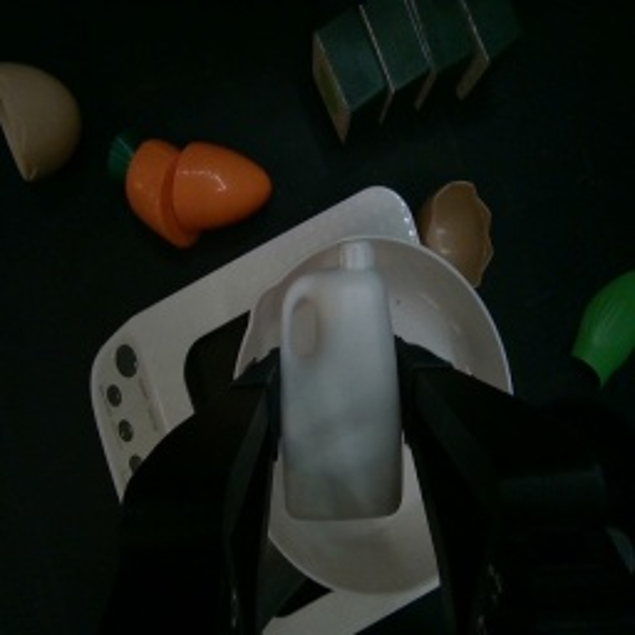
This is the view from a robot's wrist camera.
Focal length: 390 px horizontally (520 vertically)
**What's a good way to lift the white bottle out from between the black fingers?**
Hold it firmly around the body or by its handle before the fingers let go.

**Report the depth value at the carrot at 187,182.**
around 7.4 inches

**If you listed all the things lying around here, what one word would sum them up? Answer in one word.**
Toys

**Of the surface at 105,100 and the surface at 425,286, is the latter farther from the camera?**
no

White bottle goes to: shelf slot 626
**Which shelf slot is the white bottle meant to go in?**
The white bottle should go in shelf slot 626.

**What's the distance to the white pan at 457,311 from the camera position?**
around 6.5 inches

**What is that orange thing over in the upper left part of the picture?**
A toy carrot

